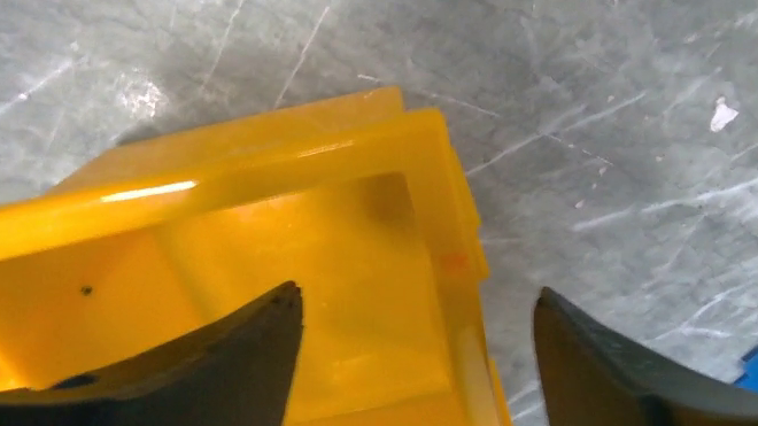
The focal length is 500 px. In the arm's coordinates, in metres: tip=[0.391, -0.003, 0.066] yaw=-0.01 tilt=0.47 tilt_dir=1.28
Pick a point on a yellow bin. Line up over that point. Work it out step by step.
Yellow bin: at (394, 381)
Going straight down, the gripper lands at: (405, 226)
Offset right in the picture ≈ -0.006 m
Offset up in the picture ≈ -0.081 m
Picture right, in the arm's axes = (cos(yaw), sin(yaw)) = (cos(-0.01), sin(-0.01)) = (1.000, -0.010)
Picture up, in the arm's axes = (-sin(yaw), cos(yaw)) = (0.010, 1.000)
Move = offset right × picture right + offset up × picture up = -0.006 × (1.000, -0.010) + (-0.081) × (0.010, 1.000) = (-0.007, -0.081) m
Goal = tip + move = (0.391, -0.003) + (-0.007, -0.081) = (0.384, -0.084) m
Distance to move = √((-0.007)² + (-0.081)²) = 0.081 m
Already lined up (within 0.02 m)? 0.081 ≥ 0.02, so no
